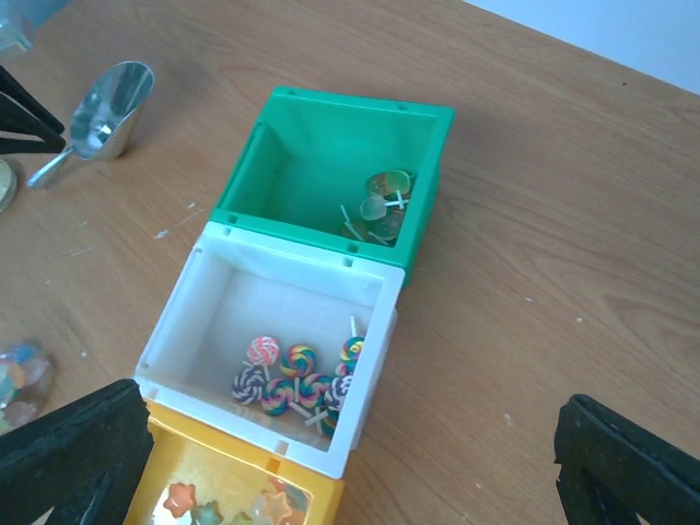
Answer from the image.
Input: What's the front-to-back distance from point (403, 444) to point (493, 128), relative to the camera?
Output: 79 millimeters.
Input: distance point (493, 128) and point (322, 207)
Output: 163 millimeters.
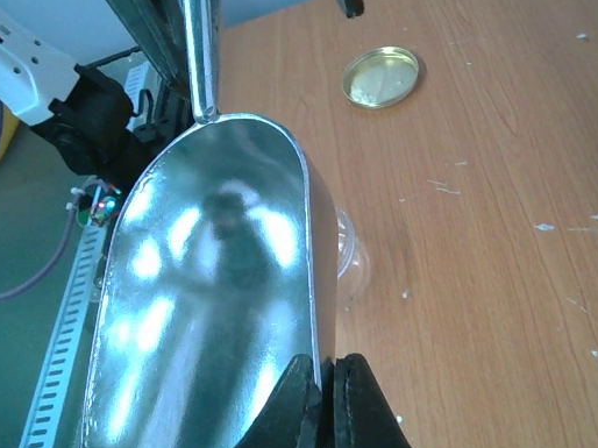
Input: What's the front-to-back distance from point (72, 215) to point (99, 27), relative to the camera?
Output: 156 millimeters.
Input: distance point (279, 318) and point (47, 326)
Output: 471 millimeters.
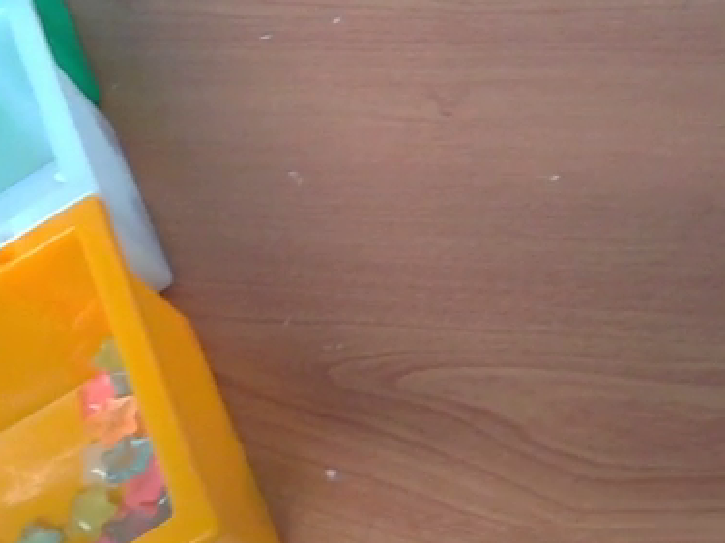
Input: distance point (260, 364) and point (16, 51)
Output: 164 millimeters.
